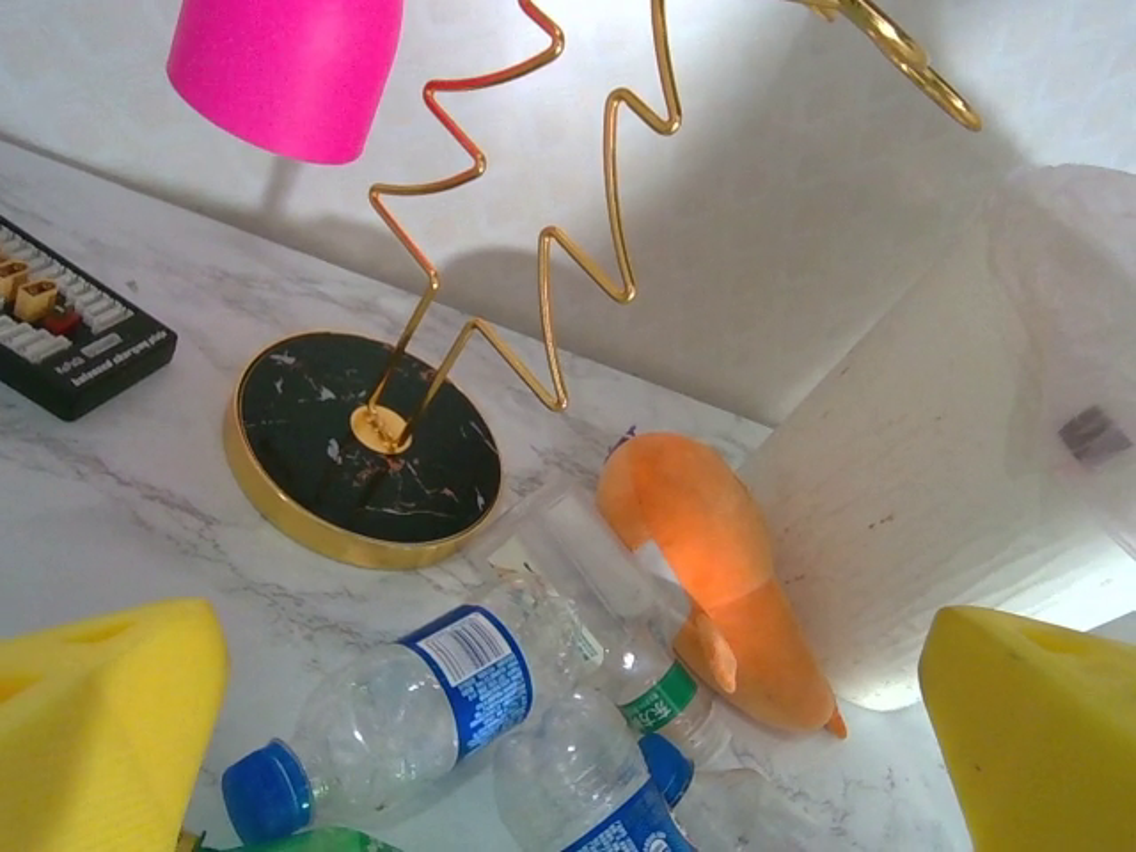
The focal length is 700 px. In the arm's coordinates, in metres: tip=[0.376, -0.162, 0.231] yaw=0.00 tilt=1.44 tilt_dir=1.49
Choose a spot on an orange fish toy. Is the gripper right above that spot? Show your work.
Orange fish toy: at (710, 552)
Spot straight below the gripper: below the picture
Offset right in the picture: about 0.178 m
Offset up in the picture: about 0.203 m
Picture right, in the arm's axes = (cos(yaw), sin(yaw)) = (cos(0.00), sin(0.00)) = (1.000, 0.000)
Picture up, in the arm's axes = (-sin(yaw), cos(yaw)) = (0.000, 1.000)
Move = offset right * picture right + offset up * picture up = 0.178 * (1.000, 0.000) + 0.203 * (0.000, 1.000) = (0.178, 0.203) m
New position = tip + move = (0.376, -0.162) + (0.178, 0.203) = (0.554, 0.041) m
Length of the move = sqrt(0.178^2 + 0.203^2) = 0.270 m
Lined up (within 0.02 m)? 0.270 >= 0.02, so no
